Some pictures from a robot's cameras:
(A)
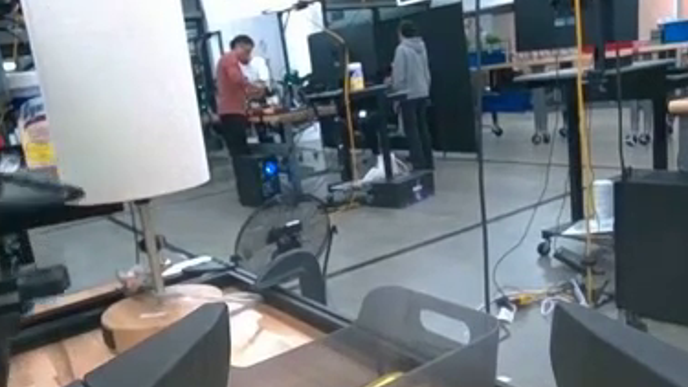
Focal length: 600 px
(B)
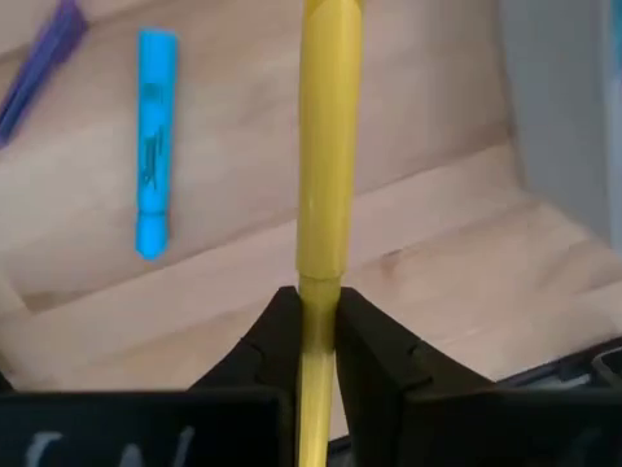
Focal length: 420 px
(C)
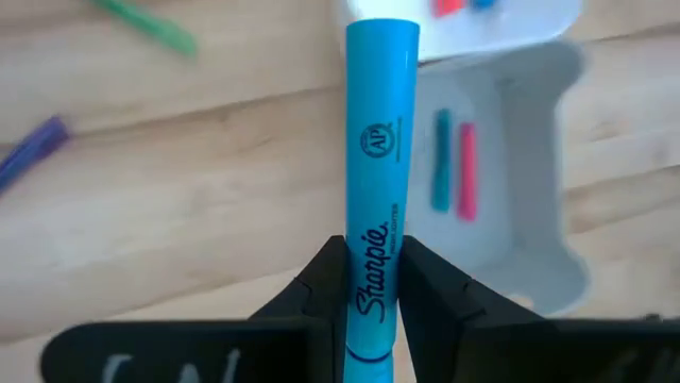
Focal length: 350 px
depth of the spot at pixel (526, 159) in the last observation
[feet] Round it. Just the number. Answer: 1
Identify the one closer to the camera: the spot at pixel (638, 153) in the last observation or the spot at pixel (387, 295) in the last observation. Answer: spot at pixel (387, 295) in the last observation
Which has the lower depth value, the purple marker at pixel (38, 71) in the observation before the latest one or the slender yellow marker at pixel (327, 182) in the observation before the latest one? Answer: slender yellow marker
